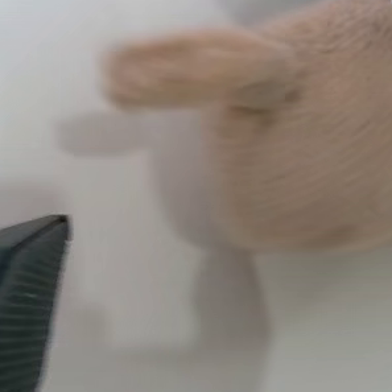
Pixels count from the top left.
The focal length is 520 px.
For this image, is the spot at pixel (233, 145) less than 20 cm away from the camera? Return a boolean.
True
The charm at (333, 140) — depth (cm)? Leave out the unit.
11.8
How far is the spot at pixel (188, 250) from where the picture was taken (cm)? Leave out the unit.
16.1
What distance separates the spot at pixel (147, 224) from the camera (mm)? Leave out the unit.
161
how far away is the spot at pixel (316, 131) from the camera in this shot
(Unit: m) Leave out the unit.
0.118
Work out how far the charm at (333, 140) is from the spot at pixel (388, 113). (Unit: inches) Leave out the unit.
0.6
